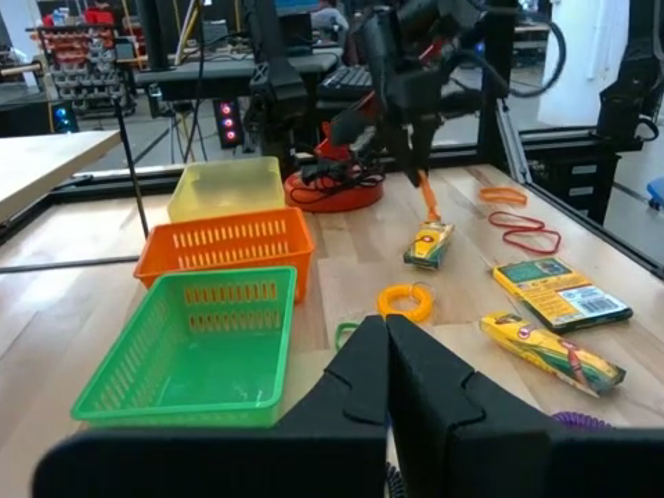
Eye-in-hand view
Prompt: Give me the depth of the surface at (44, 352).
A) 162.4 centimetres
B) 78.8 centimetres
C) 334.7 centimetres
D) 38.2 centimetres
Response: D) 38.2 centimetres

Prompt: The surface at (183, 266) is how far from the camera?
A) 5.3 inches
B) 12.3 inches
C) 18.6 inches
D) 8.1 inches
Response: C) 18.6 inches

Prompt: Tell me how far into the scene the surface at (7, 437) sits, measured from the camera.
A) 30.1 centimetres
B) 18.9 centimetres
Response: A) 30.1 centimetres

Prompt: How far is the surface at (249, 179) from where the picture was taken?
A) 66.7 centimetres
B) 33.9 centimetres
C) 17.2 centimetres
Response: A) 66.7 centimetres

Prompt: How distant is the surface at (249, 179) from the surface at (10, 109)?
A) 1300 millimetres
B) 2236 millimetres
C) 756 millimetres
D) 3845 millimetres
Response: D) 3845 millimetres

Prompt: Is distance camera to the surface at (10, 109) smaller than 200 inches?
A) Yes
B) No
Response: A) Yes

